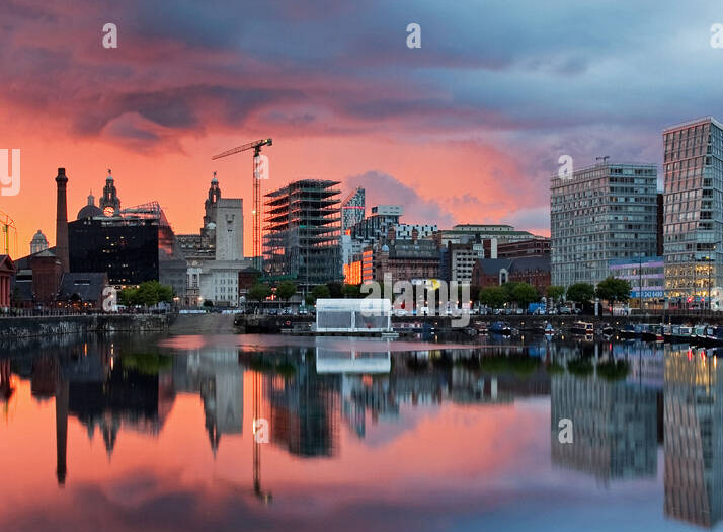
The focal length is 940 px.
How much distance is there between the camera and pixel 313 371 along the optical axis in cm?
6572

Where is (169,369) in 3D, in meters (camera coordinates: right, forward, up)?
(-13.79, 68.14, -7.51)

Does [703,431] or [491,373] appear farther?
[491,373]

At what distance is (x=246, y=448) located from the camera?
96.2 ft

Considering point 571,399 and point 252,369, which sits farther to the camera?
point 252,369

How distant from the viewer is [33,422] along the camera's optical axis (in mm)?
36364

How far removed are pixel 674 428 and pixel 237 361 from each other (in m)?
50.0

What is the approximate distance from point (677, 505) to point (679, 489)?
70.3 inches

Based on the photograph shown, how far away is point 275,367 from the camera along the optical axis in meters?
70.6

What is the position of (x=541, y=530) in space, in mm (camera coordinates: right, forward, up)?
(3588, 18199, -5274)

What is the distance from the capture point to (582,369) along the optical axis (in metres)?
68.9

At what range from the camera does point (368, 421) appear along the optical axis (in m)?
36.5

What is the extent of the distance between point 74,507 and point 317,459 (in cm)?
806

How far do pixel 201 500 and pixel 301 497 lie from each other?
2292 millimetres

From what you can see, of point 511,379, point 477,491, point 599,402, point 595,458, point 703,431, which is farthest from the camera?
point 511,379

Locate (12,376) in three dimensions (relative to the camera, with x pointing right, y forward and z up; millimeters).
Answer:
(-21604, 59180, -6926)

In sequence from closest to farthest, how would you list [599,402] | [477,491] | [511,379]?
[477,491]
[599,402]
[511,379]

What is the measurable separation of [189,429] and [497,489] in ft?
50.8

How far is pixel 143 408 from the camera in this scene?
41.7m

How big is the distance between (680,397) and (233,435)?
24.4 metres

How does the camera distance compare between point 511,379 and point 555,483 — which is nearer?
point 555,483

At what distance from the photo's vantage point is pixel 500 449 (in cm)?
2913

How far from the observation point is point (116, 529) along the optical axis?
18.6 metres
